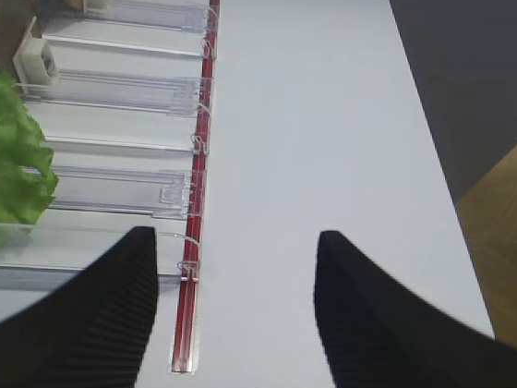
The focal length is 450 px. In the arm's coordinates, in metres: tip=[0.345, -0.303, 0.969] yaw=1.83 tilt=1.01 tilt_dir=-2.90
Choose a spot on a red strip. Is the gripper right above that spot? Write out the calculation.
Red strip: pixel (198, 228)
Going straight down, the gripper lands at: (225, 379)
Gap right in the picture ≈ -0.022 m
Gap up in the picture ≈ 0.097 m
Picture right, in the arm's axes = (cos(yaw), sin(yaw)) = (cos(1.83), sin(1.83)) = (-0.256, 0.967)
Picture up, in the arm's axes = (-sin(yaw), cos(yaw)) = (-0.967, -0.256)
Move = gap right * picture right + gap up * picture up = -0.022 * (-0.256, 0.967) + 0.097 * (-0.967, -0.256) = (-0.088, -0.046) m
Goal = tip + move = (0.345, -0.303) + (-0.088, -0.046) = (0.257, -0.349) m
Distance to move = sqrt((-0.088)^2 + (-0.046)^2) = 0.099 m
Lined up (within 0.02 m)? 0.099 >= 0.02, so no
